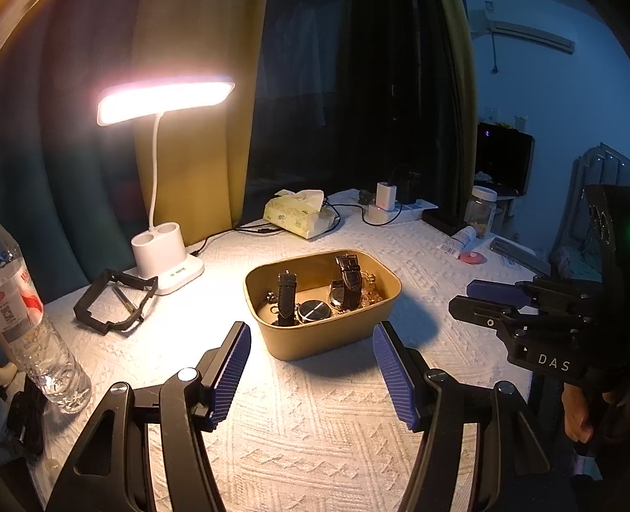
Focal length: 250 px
Prompt: Can you tell if pixel column 238, row 157 is closer to the camera than pixel column 103, row 183?
Options: Yes | No
Response: No

Prompt: How much distance lies between pixel column 502, row 246 and pixel column 238, row 157, point to point?
Options: 23.5 inches | 11.2 inches
Response: 23.5 inches

Prompt: What margin of depth does pixel column 401, row 89 have over pixel column 434, row 215?
Options: 13.6 inches | 7.0 inches | 26.5 inches | 3.6 inches
Response: 13.6 inches

Prompt: If you measured from the camera, would pixel column 502, row 246 or pixel column 388, row 302 be closer?
Options: pixel column 388, row 302 | pixel column 502, row 246
Response: pixel column 388, row 302

